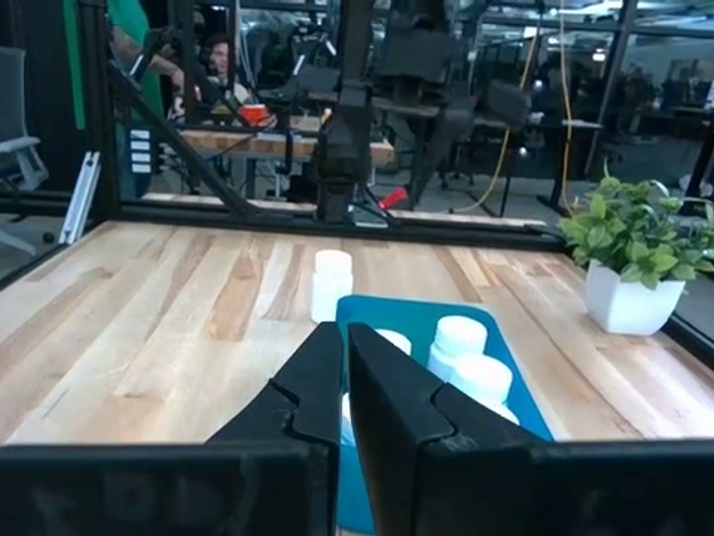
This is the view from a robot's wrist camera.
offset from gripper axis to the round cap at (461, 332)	right: 3.3 inches; down: 3.5 inches
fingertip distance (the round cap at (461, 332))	8.4 inches
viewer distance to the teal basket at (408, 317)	15.8 inches
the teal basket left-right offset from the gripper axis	right: 2.8 inches
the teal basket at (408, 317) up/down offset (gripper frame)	down: 4.9 inches
